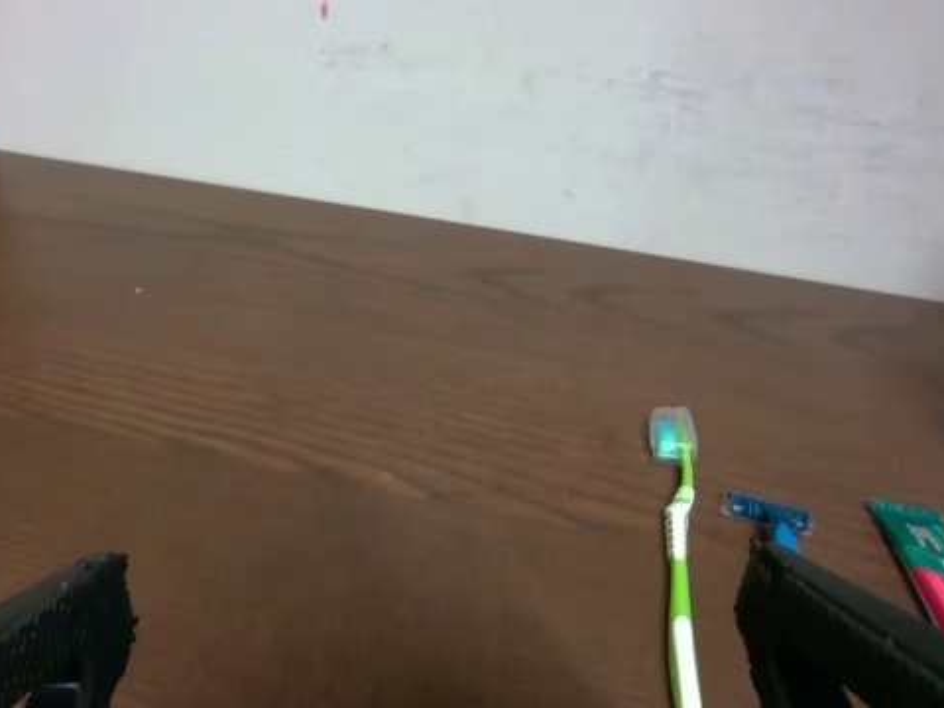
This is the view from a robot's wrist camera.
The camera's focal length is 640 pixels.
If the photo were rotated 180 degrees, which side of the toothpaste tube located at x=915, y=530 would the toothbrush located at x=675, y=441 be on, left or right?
Right
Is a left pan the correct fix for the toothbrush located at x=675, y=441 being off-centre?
No
